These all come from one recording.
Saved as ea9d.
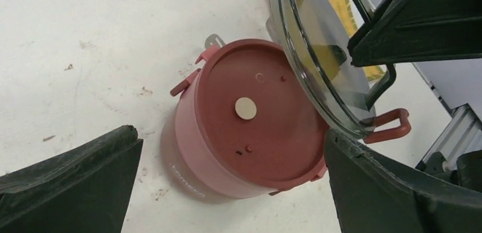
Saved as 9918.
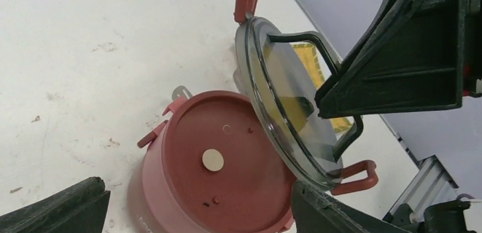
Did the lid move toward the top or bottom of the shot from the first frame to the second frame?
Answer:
bottom
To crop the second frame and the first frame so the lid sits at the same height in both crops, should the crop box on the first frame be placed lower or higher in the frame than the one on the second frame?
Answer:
higher
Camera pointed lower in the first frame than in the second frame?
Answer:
yes
